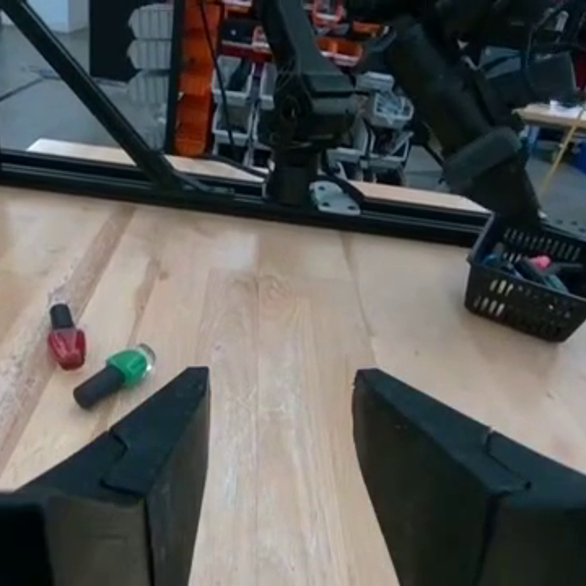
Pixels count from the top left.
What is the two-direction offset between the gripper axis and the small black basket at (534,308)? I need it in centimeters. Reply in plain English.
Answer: Go 25.2cm to the right and 11.3cm down.
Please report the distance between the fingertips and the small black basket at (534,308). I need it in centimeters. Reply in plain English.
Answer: I estimate 42.6cm.
